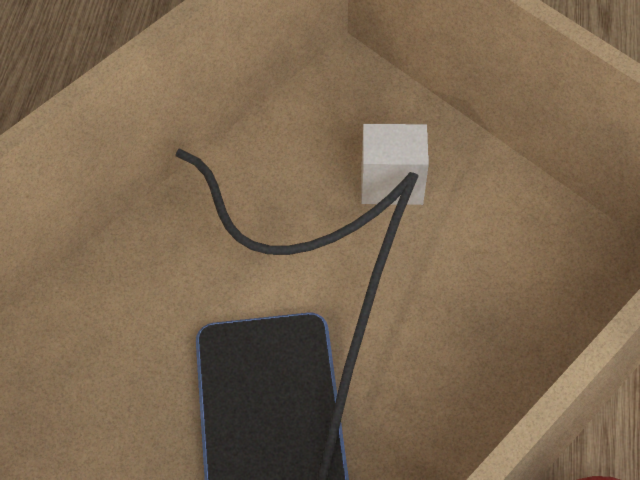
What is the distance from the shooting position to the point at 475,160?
2.267 ft

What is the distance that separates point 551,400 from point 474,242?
192 millimetres

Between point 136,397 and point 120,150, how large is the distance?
141 mm

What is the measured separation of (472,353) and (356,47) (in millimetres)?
237

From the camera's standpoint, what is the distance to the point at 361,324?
595 millimetres

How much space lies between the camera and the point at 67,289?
64.4 centimetres

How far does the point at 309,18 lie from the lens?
69.7cm

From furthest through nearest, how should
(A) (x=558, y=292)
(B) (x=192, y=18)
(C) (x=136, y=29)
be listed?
(C) (x=136, y=29) → (A) (x=558, y=292) → (B) (x=192, y=18)

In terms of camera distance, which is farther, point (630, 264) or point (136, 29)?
point (136, 29)

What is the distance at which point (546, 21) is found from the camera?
0.596 metres

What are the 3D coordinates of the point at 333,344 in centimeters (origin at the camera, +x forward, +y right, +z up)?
(62.4, 0.8, -6.0)

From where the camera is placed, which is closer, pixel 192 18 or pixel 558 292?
pixel 192 18

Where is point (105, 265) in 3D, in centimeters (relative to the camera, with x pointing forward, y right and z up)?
(65.2, -12.8, -1.5)

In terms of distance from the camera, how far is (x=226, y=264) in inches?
25.68

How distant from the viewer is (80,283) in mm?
646

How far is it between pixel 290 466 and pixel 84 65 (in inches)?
12.60

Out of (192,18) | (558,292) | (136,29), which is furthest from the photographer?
(136,29)

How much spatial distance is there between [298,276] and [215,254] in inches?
2.06

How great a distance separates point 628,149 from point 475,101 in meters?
0.114

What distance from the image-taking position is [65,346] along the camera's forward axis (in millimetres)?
625

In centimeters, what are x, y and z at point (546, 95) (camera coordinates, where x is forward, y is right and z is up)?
(63.6, 13.2, 8.4)

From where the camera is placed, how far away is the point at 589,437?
59.8cm
